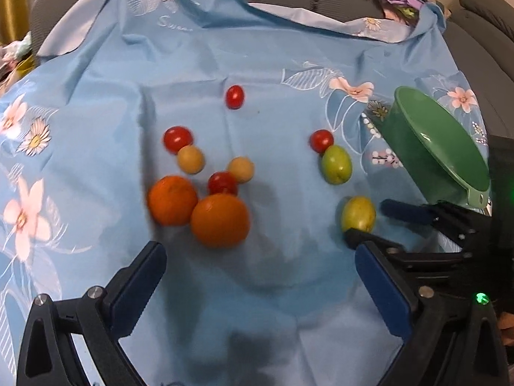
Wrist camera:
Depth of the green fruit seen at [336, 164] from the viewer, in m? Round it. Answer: 0.23 meters
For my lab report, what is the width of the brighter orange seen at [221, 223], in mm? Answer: 44 millimeters
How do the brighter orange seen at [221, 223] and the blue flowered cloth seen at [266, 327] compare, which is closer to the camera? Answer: the blue flowered cloth
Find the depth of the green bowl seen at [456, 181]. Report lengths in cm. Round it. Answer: 19 centimeters
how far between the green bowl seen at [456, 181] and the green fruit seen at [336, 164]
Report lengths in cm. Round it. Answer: 15 centimeters
